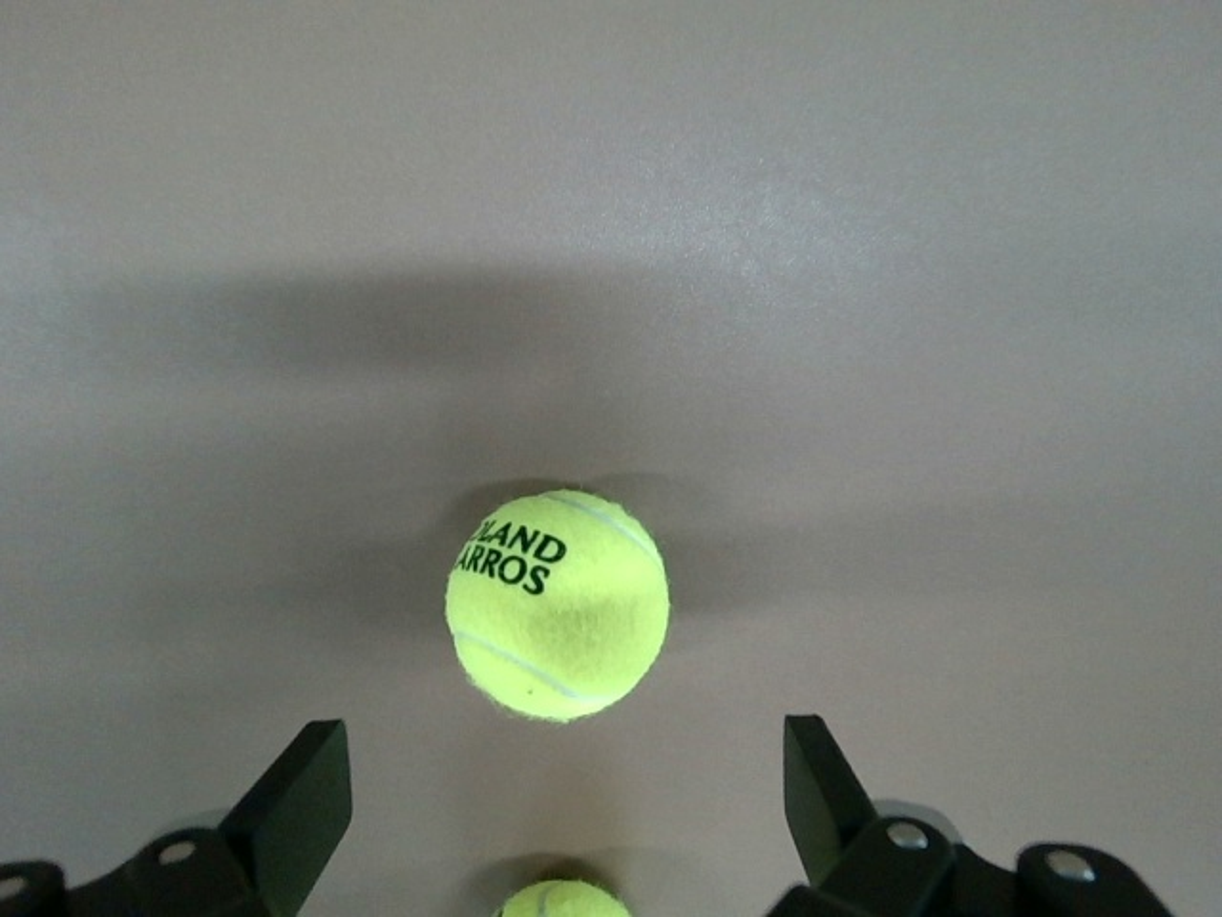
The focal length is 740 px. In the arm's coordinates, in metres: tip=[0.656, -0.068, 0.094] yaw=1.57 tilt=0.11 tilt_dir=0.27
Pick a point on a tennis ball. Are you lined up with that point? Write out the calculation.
Tennis ball: pixel (558, 602)
Spot straight below the gripper: (570, 648)
Offset right in the image: about -0.003 m
Offset up in the image: about 0.013 m
Image right, in the arm's axes = (cos(yaw), sin(yaw)) = (cos(1.57), sin(1.57)) = (0.001, 1.000)
Image up, in the arm's axes = (-sin(yaw), cos(yaw)) = (-1.000, 0.001)
Move = offset right * image right + offset up * image up = -0.003 * (0.001, 1.000) + 0.013 * (-1.000, 0.001) = (-0.013, -0.003) m
New position = tip + move = (0.656, -0.068) + (-0.013, -0.003) = (0.643, -0.071) m
Distance to move = sqrt((-0.013)^2 + (-0.003)^2) = 0.013 m
Lined up (within 0.02 m)? 0.013 < 0.02, so yes
